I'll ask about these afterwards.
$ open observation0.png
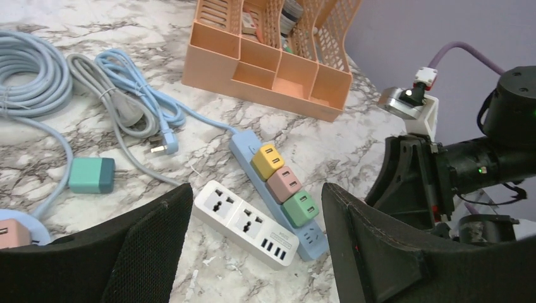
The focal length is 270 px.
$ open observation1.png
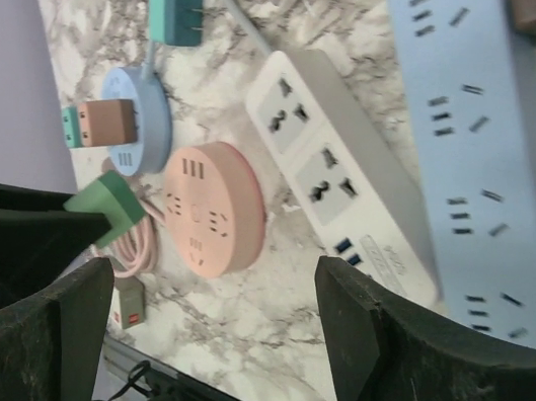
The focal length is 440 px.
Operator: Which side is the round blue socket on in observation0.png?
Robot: Left
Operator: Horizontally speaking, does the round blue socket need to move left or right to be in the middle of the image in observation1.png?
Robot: Right
